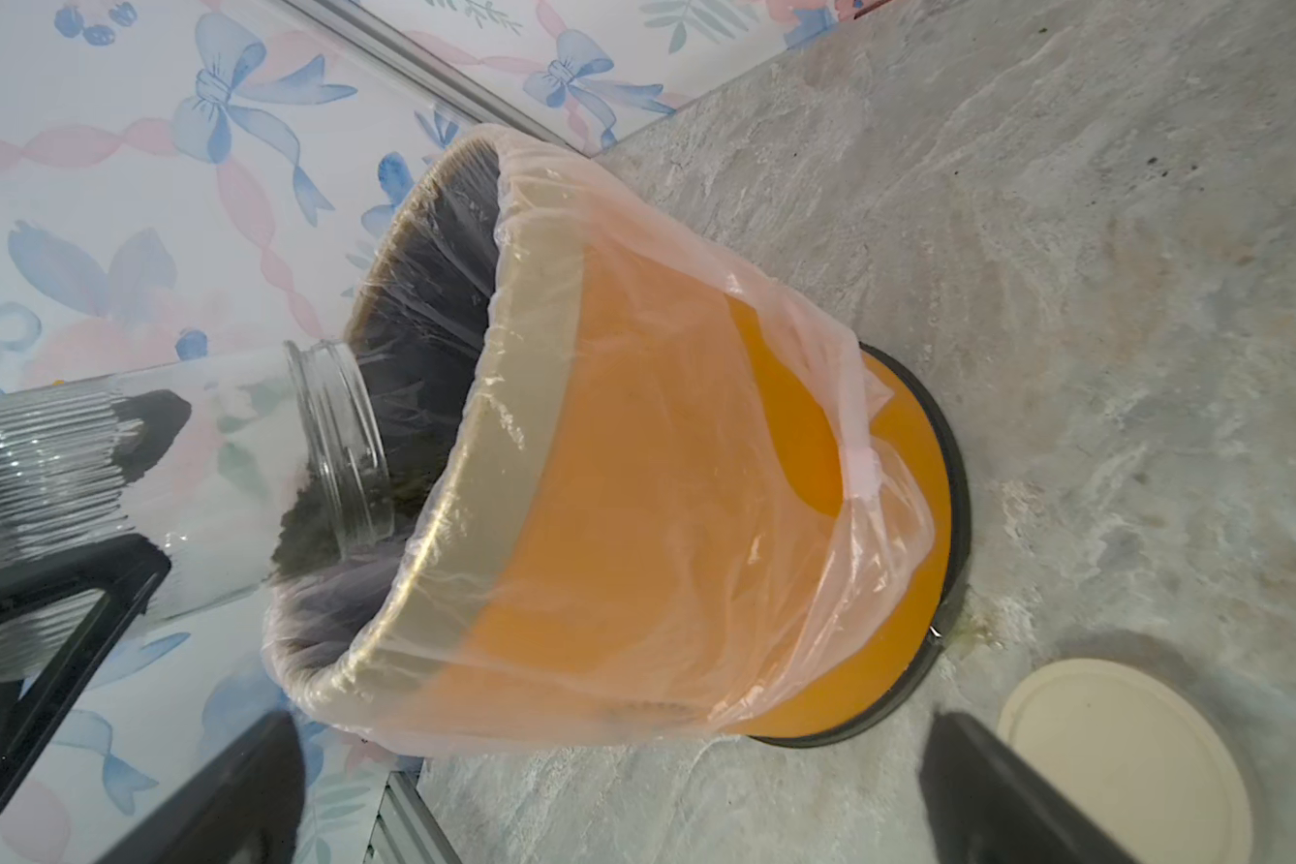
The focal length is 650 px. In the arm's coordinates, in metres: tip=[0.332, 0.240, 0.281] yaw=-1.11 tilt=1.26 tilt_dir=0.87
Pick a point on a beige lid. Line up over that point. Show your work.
Beige lid: pixel (1110, 734)
Spot straight below the gripper: (1197, 816)
Error right in the image ≈ -0.018 m
Error up in the image ≈ 0.026 m
Image right, in the arm's axes = (cos(yaw), sin(yaw)) = (cos(-1.11), sin(-1.11)) = (0.445, -0.896)
Image up, in the arm's axes = (-sin(yaw), cos(yaw)) = (0.896, 0.445)
Move = error right × image right + error up × image up = -0.018 × (0.445, -0.896) + 0.026 × (0.896, 0.445) = (0.015, 0.028) m
Goal = tip + move = (0.332, 0.240) + (0.015, 0.028) = (0.347, 0.268) m
Length of the move = √(0.015² + 0.028²) = 0.032 m
Already lined up (within 0.02 m)? 0.032 ≥ 0.02, so no
